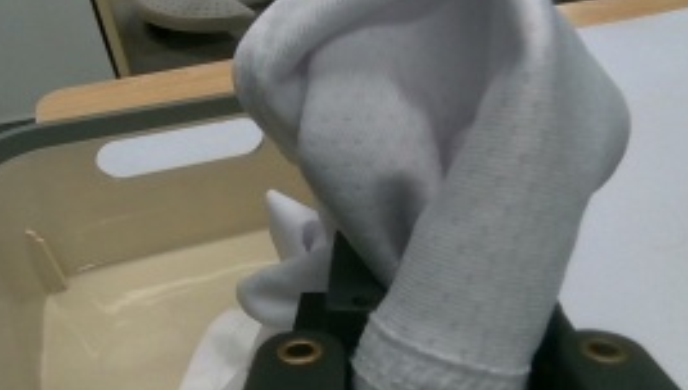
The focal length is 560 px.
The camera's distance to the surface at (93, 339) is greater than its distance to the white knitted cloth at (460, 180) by 8.1 inches.
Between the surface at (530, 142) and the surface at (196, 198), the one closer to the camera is the surface at (530, 142).
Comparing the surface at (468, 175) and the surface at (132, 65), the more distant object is the surface at (132, 65).
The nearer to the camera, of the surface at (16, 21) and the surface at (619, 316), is the surface at (619, 316).
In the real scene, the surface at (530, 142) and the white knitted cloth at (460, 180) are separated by 0.4 inches, point to point.
